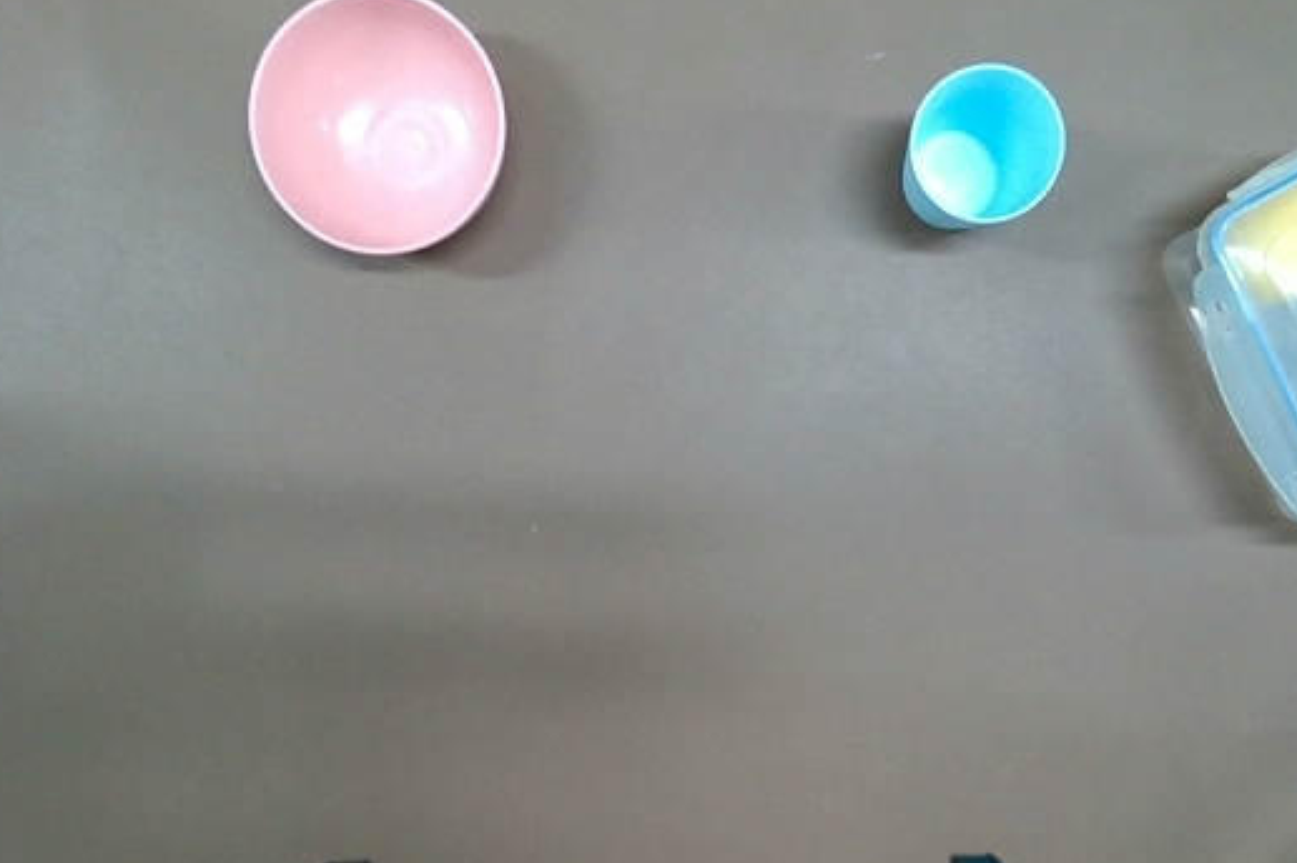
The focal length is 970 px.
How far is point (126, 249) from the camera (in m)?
0.56
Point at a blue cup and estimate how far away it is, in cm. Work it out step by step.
Pixel: (984, 159)
Edges: (984, 63), (984, 224)
Apparent size = 224 - 63 = 161 px
Actual size ≈ 8.6 cm
Depth = focal length * actual size / apparent size = 970 * 8.6 / 161 = 51.8 cm
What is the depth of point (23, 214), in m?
0.56
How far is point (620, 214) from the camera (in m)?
0.56
